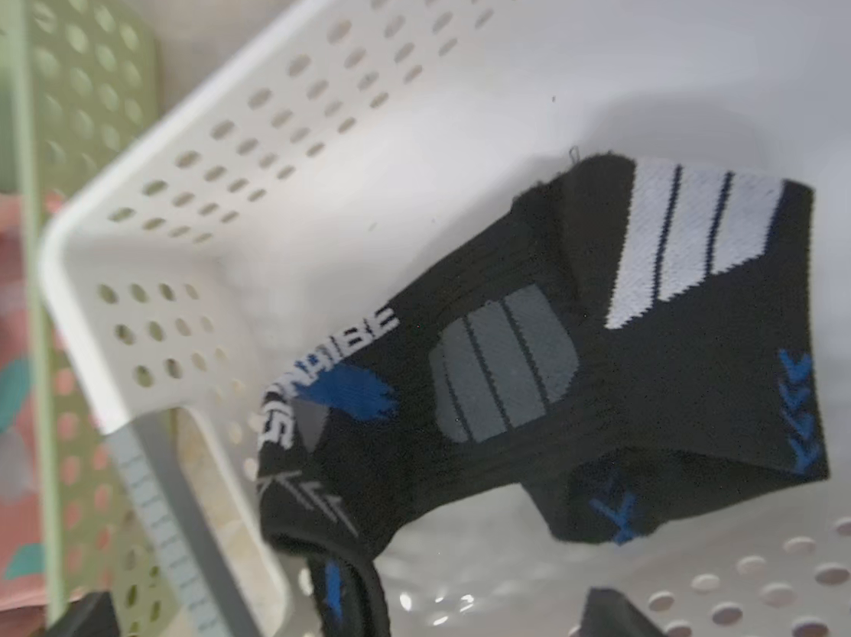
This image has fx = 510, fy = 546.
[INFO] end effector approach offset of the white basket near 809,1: 0.133 m.
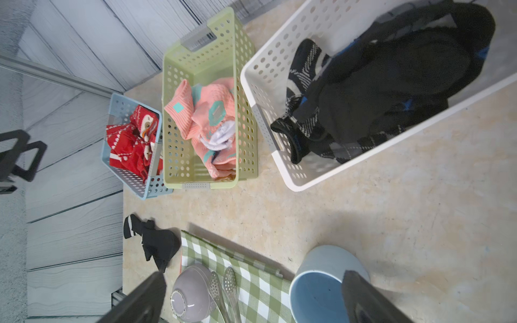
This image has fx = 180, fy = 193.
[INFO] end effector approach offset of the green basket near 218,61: 0.425 m.
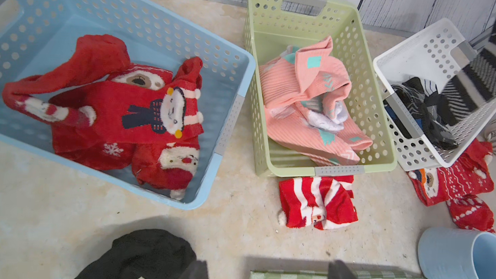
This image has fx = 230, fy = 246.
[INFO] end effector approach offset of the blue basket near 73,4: 0.310 m.
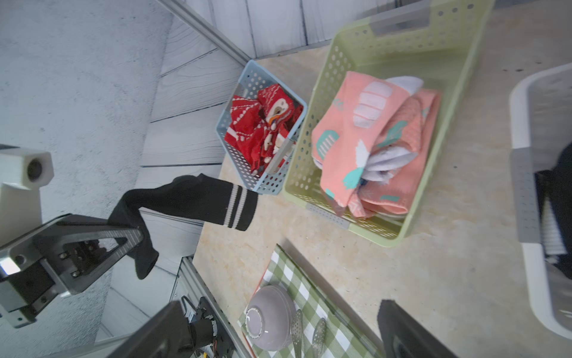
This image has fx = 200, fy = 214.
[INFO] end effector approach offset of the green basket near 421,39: 0.301 m.
